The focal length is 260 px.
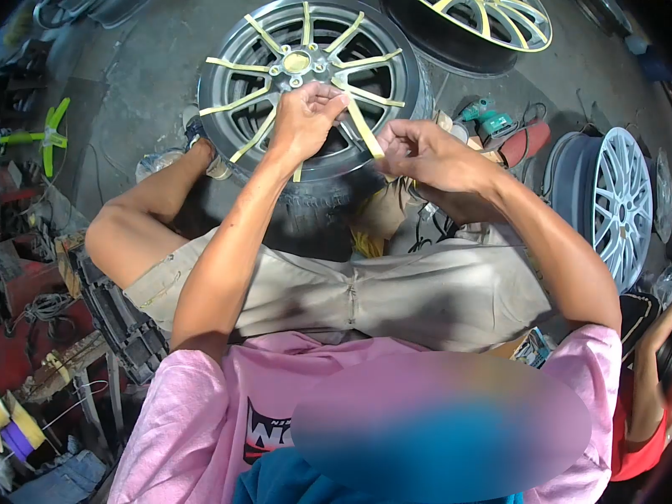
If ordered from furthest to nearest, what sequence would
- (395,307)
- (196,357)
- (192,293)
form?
(395,307) > (192,293) > (196,357)

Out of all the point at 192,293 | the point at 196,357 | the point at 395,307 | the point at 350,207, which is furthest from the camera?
the point at 350,207

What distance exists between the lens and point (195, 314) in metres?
0.25

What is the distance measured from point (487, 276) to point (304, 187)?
40.1 centimetres

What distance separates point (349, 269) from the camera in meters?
0.36

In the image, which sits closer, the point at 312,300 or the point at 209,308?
the point at 209,308

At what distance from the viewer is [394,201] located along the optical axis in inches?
25.45

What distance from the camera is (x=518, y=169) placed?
2.039ft

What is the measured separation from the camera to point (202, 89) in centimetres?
40.6

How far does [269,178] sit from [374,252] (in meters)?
0.46

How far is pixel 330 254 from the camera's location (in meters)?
0.72

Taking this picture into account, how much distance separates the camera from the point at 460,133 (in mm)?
558

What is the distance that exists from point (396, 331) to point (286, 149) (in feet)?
0.86

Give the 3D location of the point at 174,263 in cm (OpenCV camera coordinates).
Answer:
(-23.3, 1.5, 32.0)

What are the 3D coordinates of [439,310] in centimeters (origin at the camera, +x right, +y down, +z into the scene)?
(13.3, 7.3, 30.4)

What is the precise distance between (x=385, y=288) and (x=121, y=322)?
0.72 meters

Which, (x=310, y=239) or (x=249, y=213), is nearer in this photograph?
(x=249, y=213)

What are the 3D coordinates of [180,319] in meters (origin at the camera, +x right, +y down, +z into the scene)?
(-0.174, 0.075, 0.246)

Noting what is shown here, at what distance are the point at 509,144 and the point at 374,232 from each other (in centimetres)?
50.3

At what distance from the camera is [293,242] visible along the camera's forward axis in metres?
0.72

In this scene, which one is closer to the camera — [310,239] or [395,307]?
[395,307]

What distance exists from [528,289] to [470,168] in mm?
174

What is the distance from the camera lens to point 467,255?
308 millimetres
